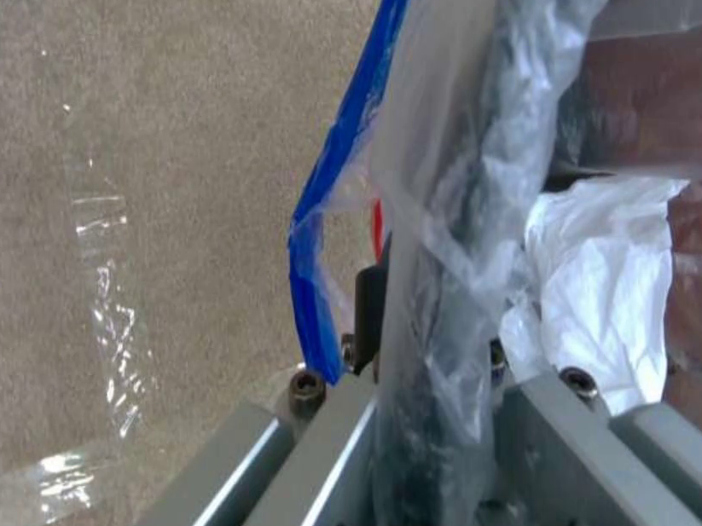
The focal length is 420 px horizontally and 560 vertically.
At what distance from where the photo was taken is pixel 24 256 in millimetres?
386

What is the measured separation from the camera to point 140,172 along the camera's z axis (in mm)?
407

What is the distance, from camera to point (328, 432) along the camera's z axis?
82 millimetres

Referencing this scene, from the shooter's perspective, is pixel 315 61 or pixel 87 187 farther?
pixel 315 61

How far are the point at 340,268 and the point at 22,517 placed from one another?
0.34 metres

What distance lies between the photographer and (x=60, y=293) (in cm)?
39.1

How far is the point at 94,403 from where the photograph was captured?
1.297 feet

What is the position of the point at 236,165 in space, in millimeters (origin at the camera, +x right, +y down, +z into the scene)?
(-117, -75, 431)

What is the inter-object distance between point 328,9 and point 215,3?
0.12 m

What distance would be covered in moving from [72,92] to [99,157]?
5.0cm

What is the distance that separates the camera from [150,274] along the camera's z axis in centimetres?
40.8

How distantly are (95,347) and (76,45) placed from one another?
0.696ft

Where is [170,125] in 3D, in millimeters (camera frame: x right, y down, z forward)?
(-177, -102, 415)

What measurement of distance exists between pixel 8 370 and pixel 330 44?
38.8cm

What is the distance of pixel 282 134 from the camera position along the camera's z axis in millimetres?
445

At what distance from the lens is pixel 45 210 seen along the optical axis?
389 mm

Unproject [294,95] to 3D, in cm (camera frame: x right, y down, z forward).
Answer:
(-6.0, -13.5, 44.9)

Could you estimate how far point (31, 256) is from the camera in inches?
15.24

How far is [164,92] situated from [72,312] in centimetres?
17.7
